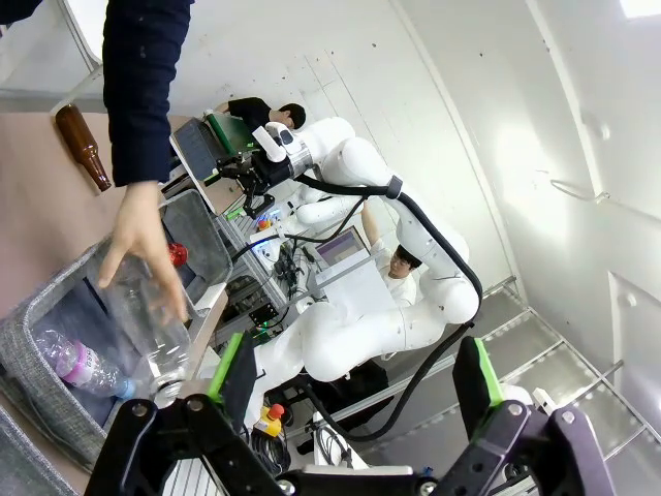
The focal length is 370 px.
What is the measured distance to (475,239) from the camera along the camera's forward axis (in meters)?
3.977

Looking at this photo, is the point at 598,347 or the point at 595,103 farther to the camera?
the point at 598,347

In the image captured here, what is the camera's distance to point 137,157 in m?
0.398

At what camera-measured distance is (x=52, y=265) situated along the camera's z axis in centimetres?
45.1

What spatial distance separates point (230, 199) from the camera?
2.045m

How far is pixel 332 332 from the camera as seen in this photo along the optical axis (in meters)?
0.815

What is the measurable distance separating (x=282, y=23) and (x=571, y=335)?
4126mm

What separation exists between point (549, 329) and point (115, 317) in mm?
4066

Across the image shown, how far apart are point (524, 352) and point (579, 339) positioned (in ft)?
2.007

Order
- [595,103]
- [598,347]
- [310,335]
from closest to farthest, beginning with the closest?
[310,335] < [595,103] < [598,347]

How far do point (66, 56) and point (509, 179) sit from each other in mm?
3608

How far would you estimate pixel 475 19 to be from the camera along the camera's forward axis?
2.220 m

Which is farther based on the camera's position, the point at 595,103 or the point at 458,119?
the point at 458,119

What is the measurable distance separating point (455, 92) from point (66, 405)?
369.2 cm

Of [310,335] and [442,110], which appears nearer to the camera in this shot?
[310,335]

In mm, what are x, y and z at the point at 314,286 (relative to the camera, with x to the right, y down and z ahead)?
(-94, 197, 2217)

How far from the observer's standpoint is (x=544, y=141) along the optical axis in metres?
2.286

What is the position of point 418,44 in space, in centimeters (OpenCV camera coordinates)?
(85.7, -201.9, 317.8)

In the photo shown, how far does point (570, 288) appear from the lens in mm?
2872

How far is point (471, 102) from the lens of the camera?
305.9 centimetres

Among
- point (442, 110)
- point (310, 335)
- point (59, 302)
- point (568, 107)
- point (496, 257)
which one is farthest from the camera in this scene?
point (496, 257)

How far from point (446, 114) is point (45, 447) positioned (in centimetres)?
384.9

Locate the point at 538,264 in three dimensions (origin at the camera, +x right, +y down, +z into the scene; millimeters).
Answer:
(2099, 106, 3380)
